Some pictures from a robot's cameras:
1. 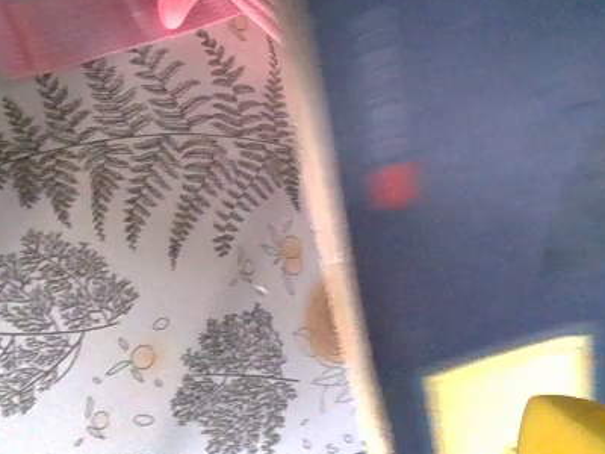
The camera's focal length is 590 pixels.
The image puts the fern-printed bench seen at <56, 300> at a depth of nineteen centimetres.
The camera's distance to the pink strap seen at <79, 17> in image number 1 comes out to twenty centimetres.
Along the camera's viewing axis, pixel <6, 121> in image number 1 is eighteen centimetres out.
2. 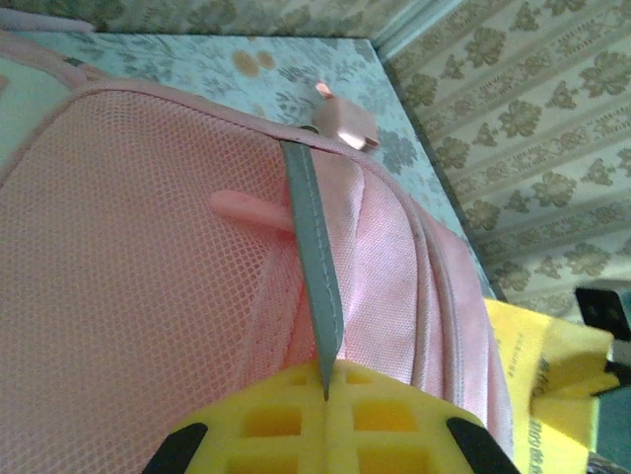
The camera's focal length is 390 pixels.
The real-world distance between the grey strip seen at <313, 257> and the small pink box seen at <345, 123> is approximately forty-four centimetres.
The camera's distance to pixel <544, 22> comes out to sixty-one centimetres.
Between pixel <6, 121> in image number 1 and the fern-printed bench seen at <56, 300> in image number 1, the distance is six centimetres.
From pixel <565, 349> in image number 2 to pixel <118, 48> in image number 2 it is forty-eight centimetres.
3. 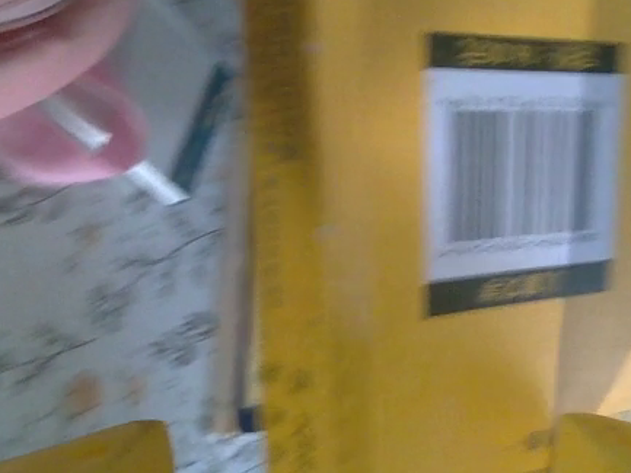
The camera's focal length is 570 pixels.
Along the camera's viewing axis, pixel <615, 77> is nine centimetres out.
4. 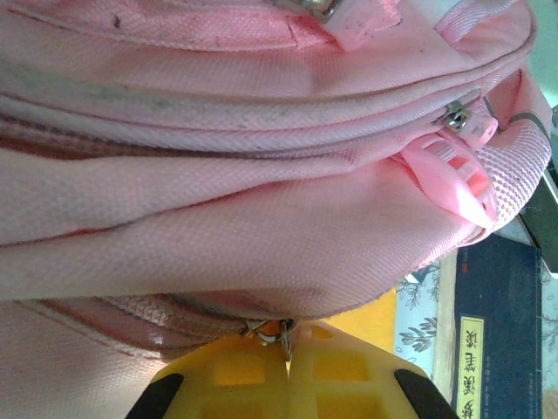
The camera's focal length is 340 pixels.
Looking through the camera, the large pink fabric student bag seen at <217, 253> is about seven centimetres away.
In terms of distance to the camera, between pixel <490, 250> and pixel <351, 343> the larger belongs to pixel <490, 250>.
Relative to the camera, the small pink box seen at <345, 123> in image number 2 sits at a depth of fifty centimetres.
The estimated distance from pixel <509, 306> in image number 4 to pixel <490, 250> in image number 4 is six centimetres.
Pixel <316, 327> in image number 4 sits eight centimetres from the camera.
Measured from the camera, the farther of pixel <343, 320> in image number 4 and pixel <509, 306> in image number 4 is pixel <509, 306> in image number 4.
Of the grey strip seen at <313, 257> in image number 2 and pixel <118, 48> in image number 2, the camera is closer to the grey strip seen at <313, 257> in image number 2.
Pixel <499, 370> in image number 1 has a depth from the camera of twelve centimetres.
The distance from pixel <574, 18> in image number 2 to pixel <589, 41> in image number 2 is four centimetres.
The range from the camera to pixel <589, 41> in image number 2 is fifty-eight centimetres.
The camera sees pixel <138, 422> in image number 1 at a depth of twenty-one centimetres.
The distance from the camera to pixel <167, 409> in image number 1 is twenty-two centimetres.
